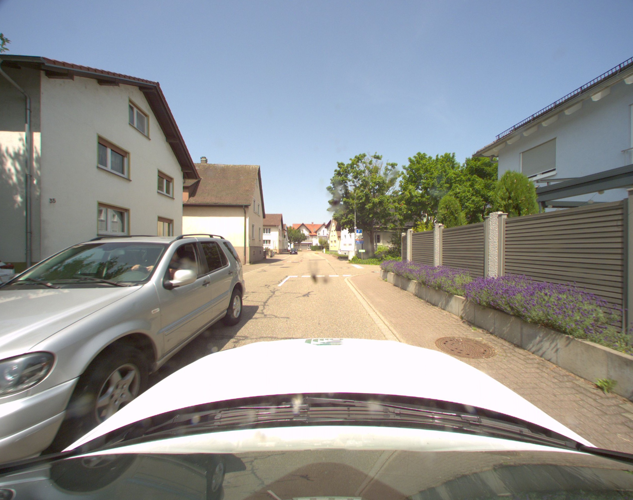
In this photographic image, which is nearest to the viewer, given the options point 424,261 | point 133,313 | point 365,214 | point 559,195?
point 133,313

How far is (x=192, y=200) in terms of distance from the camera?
20966 mm

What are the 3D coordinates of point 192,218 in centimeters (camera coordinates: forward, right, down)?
(2101, -1141, -260)

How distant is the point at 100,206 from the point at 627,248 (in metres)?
14.9

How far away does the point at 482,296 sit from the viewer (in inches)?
156

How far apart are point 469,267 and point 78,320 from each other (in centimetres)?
662

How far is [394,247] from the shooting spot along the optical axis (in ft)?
102

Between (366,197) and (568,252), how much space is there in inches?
726

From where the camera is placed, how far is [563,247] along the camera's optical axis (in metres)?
3.47

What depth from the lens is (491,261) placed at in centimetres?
487

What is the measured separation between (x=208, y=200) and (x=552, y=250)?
74.2 ft

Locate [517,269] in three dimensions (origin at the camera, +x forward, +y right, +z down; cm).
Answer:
(426, 354, 38)

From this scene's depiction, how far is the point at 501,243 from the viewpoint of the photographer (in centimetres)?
462

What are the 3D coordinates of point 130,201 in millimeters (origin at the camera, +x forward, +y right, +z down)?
(11766, -9444, -2313)

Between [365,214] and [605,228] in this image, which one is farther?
[365,214]

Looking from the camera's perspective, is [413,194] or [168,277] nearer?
[168,277]

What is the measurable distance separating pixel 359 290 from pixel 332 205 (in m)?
17.3

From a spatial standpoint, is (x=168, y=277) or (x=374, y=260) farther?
(x=374, y=260)

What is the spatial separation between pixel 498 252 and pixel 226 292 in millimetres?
5256

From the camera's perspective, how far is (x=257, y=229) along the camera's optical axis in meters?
25.6

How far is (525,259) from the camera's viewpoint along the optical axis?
408cm

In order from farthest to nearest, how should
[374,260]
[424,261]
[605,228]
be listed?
[374,260]
[424,261]
[605,228]

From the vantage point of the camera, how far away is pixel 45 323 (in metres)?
1.77
